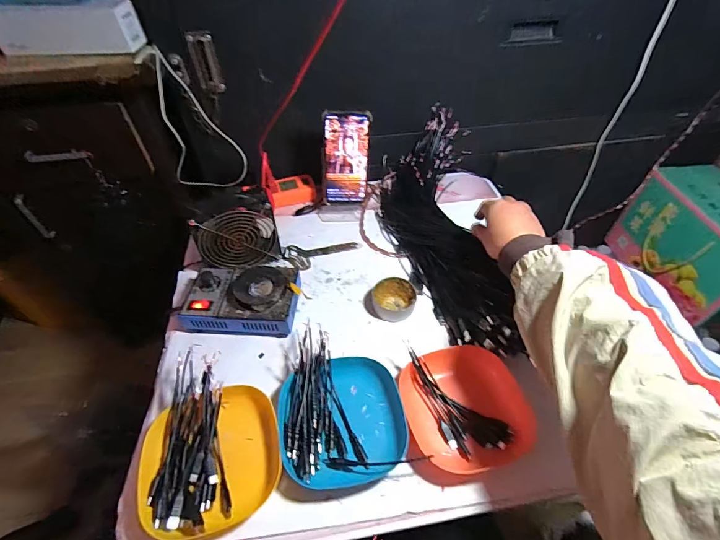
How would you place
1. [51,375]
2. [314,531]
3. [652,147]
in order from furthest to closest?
[51,375] > [652,147] > [314,531]

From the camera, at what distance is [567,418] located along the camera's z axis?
0.29 meters

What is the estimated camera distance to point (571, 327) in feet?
1.03

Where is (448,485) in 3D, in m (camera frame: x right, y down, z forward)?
(0.093, 0.227, 0.386)

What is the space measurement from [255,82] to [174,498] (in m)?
0.59

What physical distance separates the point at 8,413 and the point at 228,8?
1192 millimetres

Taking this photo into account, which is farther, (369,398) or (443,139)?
(443,139)

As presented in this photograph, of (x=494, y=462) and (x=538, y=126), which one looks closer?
(x=494, y=462)

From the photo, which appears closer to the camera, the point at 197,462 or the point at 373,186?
the point at 197,462

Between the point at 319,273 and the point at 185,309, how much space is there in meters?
0.20

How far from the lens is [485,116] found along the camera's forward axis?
70.5 centimetres

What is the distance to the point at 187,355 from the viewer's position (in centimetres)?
43.6

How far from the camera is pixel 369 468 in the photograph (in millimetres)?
395

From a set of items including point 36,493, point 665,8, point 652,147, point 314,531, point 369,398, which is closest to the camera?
point 314,531

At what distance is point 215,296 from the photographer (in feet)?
1.69

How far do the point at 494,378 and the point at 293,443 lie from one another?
0.25 meters

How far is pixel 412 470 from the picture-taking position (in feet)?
1.29

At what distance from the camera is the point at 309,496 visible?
37.7 centimetres

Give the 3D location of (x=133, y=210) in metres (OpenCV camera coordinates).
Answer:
(-0.434, -0.114, 0.705)

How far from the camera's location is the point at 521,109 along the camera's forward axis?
2.320ft

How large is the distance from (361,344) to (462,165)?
451 mm

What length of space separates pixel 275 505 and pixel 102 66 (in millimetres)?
588

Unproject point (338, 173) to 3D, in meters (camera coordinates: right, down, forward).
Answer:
(-0.038, -0.170, 0.645)
